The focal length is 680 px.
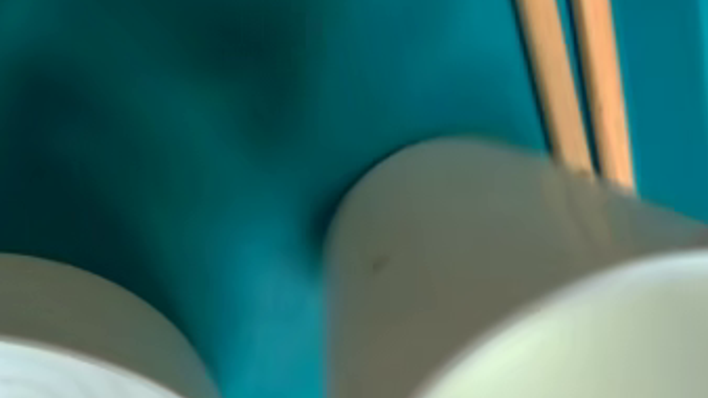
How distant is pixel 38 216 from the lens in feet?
0.458

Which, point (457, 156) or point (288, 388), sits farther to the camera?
point (288, 388)

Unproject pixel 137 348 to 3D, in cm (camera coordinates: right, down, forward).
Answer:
(-4.2, 2.9, 13.1)

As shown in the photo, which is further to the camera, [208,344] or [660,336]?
[208,344]

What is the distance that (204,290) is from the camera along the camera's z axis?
155 millimetres

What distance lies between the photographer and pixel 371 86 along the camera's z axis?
0.145 m

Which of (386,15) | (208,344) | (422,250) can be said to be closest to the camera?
(422,250)

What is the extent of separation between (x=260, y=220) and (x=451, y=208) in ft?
0.156

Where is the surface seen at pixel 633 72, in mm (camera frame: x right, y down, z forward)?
(62, -28, 154)

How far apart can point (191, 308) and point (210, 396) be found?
0.074ft

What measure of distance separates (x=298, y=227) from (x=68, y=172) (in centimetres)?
5.0

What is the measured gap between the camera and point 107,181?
0.459ft

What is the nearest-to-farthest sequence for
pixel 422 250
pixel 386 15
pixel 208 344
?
1. pixel 422 250
2. pixel 386 15
3. pixel 208 344

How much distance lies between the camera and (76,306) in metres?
0.131

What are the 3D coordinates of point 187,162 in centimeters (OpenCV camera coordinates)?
(-3.5, -0.8, 14.2)

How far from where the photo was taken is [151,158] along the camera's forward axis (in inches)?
5.51

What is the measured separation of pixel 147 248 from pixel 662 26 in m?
0.120

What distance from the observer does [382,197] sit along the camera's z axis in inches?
5.50

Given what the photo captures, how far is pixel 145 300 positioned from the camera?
0.499ft

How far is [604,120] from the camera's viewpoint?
15.7cm

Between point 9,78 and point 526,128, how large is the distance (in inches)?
4.30

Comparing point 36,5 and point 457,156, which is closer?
point 36,5

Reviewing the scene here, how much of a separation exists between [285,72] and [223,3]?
0.018m
